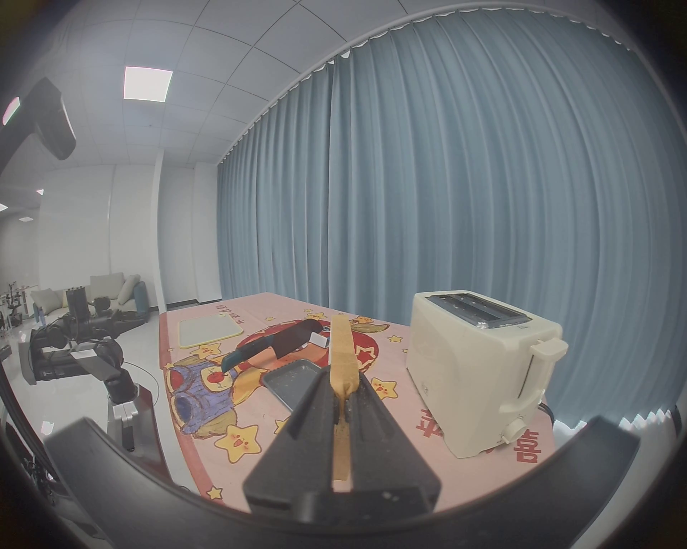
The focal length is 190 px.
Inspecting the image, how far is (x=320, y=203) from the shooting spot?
4.459ft

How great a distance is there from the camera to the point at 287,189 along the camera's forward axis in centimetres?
164.8

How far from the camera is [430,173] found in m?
0.874

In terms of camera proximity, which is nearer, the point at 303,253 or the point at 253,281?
the point at 303,253

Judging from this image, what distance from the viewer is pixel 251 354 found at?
12.76 inches

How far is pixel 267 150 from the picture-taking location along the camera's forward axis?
5.993 feet

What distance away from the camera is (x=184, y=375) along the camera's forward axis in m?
0.284

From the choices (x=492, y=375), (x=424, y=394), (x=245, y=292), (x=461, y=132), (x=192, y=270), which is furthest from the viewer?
(x=192, y=270)

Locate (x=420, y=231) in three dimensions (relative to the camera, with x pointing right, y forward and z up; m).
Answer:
(0.427, 0.957, 0.235)

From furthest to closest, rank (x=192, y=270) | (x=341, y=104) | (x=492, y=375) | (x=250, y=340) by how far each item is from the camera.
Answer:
1. (x=192, y=270)
2. (x=341, y=104)
3. (x=250, y=340)
4. (x=492, y=375)

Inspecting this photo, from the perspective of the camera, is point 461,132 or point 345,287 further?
point 345,287

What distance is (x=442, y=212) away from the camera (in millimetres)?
872

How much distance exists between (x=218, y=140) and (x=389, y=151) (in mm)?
3033

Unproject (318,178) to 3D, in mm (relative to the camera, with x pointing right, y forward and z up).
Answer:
(-185, 1355, 755)

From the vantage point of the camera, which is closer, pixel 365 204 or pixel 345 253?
pixel 365 204

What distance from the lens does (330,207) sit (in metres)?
1.285

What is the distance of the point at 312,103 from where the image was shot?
4.306ft

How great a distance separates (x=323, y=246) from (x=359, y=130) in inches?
34.58

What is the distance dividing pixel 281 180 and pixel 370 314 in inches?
58.89

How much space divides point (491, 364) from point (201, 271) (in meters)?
4.106

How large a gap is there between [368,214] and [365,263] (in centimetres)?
31.6

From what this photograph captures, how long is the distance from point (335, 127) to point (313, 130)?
1.002 ft

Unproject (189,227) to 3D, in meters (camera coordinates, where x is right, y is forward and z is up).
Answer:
(-3.011, 2.976, 0.926)
